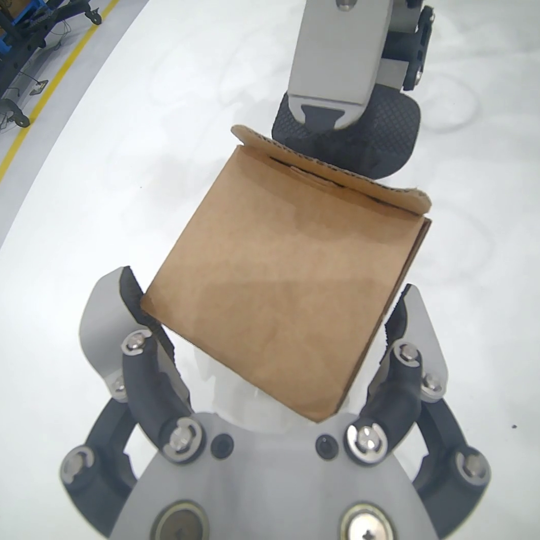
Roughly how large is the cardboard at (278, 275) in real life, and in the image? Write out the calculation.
Actual size ≈ 7.8 cm
Edge pixels: (232, 369), (333, 167)
Apparent size = √((333 − 232)² + (369 − 167)²) = 226 px
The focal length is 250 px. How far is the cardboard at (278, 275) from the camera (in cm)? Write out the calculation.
Distance from the camera = focal length × actual size ÷ apparent size = 250 × 7.8 ÷ 226 = 8.6 cm
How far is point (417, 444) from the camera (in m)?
0.13
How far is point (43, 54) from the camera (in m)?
1.57
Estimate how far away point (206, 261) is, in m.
0.09
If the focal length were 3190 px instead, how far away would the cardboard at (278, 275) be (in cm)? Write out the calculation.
Distance from the camera = focal length × actual size ÷ apparent size = 3190 × 7.8 ÷ 226 = 110.1 cm
